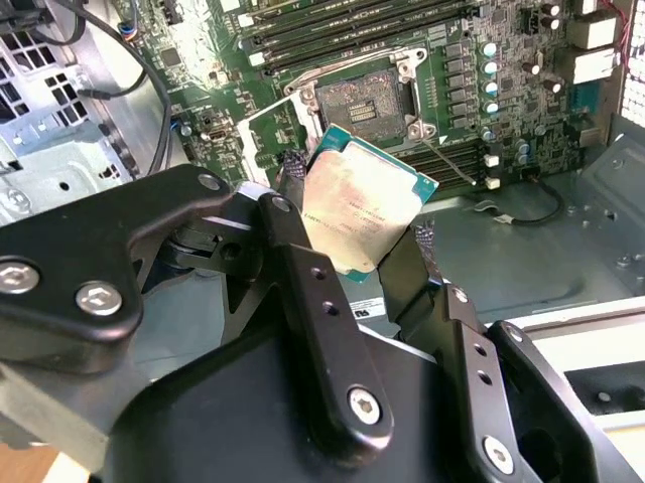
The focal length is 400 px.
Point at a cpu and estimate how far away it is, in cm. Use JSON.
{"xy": [363, 201], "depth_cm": 13.8}
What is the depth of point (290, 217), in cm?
10.7
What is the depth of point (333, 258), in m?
0.155
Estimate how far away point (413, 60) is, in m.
0.275
